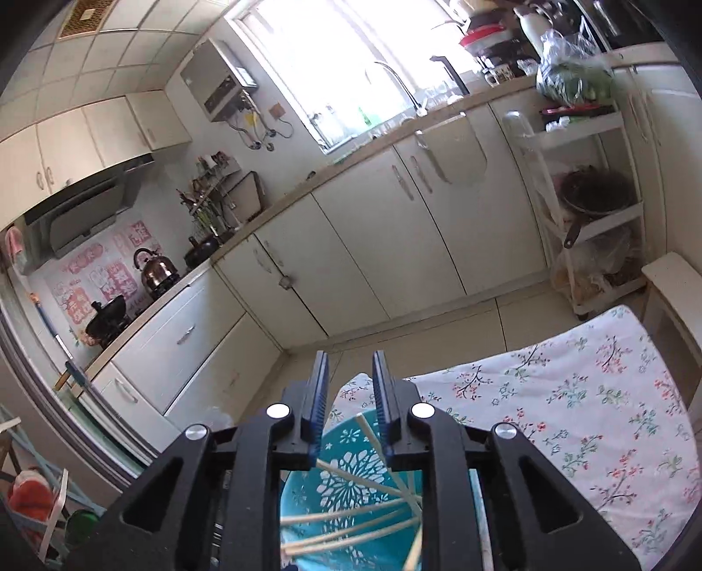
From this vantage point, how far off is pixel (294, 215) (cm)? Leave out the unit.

109.0

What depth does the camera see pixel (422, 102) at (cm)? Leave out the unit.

106.1

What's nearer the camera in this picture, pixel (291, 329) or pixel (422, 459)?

pixel (422, 459)

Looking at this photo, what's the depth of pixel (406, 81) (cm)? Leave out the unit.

109.9

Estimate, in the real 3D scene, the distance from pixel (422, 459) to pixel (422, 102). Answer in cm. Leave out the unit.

145.3

